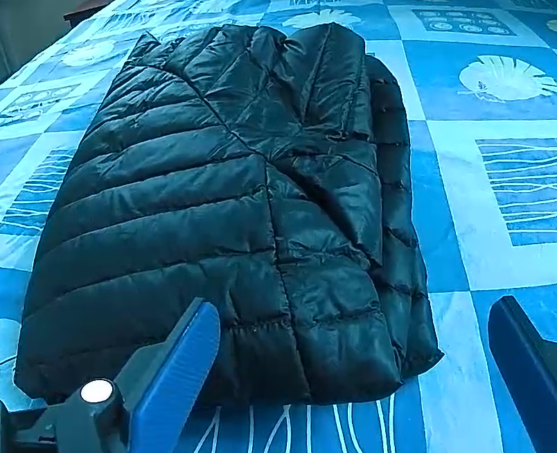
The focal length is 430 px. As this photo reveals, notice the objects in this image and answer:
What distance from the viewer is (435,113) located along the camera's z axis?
1.396 feet

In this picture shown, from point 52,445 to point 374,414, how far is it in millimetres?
189

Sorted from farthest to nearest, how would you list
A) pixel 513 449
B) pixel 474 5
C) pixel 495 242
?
pixel 474 5 → pixel 495 242 → pixel 513 449

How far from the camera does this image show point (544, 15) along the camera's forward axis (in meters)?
0.647

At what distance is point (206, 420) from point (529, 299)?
0.730 feet

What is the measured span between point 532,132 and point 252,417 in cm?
37.7

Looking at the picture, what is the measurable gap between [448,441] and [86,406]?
0.194 metres

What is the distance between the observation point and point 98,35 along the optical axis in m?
0.868

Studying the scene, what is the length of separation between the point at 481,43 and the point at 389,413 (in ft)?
1.874

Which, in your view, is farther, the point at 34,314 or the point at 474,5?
the point at 474,5

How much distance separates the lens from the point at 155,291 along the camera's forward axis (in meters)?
0.211

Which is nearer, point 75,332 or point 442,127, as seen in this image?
point 75,332

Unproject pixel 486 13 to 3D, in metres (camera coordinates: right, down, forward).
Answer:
(0.383, -0.405, 0.666)

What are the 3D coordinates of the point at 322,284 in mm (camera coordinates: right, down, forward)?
(20, 27, 193)

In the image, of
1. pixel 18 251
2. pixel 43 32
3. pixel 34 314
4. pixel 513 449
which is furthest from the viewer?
pixel 43 32

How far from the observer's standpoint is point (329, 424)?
0.219 meters

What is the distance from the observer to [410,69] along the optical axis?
0.511 meters

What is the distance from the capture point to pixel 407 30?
617mm

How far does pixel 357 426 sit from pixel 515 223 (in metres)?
0.202

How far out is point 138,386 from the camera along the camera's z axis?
0.276ft

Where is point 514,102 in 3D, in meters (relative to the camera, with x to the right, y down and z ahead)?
(0.270, -0.143, 0.425)

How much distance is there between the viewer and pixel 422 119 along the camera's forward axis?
1.373ft

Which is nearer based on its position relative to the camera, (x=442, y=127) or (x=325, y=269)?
(x=325, y=269)
